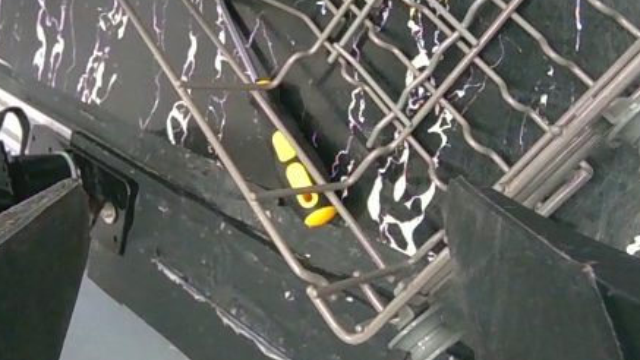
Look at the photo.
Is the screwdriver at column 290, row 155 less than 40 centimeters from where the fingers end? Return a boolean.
true
